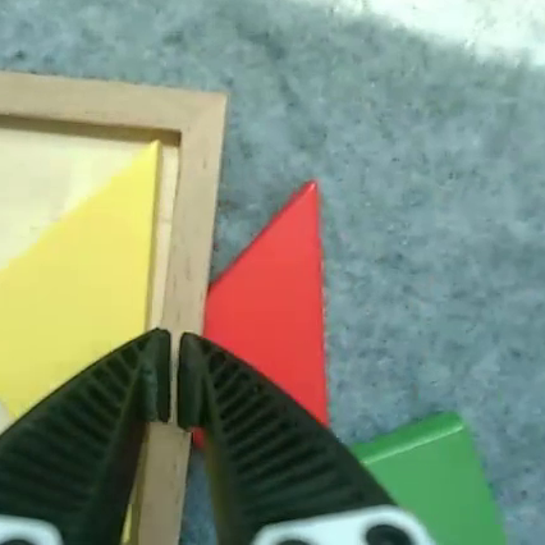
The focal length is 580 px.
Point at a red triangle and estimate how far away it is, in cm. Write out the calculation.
Position in the image: (275, 303)
Edges: (205, 307), (324, 303)
Span in the image = √((324 - 205)² + (307 - 303)²) = 119 px
Real span ≈ 2.9 cm
Depth = focal length × real span / span in the image = 580 × 2.9 / 119 = 14.1 cm
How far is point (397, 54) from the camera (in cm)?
14.4
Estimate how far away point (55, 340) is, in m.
0.139
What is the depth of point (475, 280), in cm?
14.6
